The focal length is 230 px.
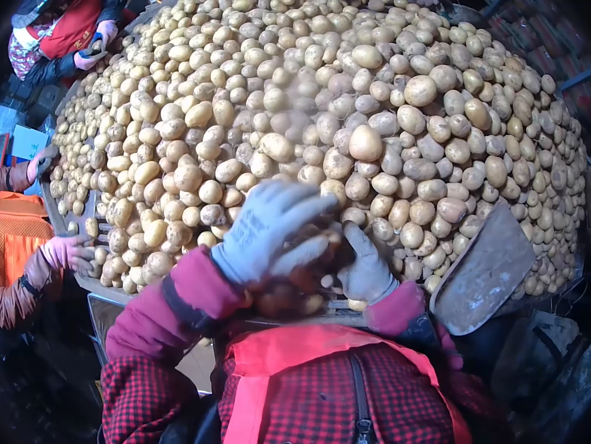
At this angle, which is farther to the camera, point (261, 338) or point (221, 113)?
point (221, 113)

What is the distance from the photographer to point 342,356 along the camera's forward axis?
7.97 inches

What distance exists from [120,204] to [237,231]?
0.277 metres

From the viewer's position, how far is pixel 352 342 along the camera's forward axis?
186 mm

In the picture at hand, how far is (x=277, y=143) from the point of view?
1.191 feet

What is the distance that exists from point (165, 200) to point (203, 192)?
94 millimetres

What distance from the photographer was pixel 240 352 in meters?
0.209

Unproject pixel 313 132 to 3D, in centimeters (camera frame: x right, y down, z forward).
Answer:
(3.1, -15.3, 36.7)

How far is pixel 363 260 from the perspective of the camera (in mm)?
309

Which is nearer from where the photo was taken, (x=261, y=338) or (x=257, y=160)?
(x=261, y=338)

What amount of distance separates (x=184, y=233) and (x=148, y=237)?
0.074m

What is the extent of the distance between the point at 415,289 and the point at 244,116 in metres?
0.416

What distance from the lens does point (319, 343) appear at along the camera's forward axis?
0.703 feet

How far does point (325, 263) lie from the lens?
0.340 meters

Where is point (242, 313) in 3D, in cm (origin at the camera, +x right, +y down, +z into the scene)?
(-10.2, 17.4, 40.4)

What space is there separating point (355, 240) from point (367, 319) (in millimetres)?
139

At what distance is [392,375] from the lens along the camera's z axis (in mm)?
164

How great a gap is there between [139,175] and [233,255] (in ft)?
0.841

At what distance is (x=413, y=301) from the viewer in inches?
11.54

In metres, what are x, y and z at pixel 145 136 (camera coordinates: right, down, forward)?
(-0.287, -0.166, 0.347)
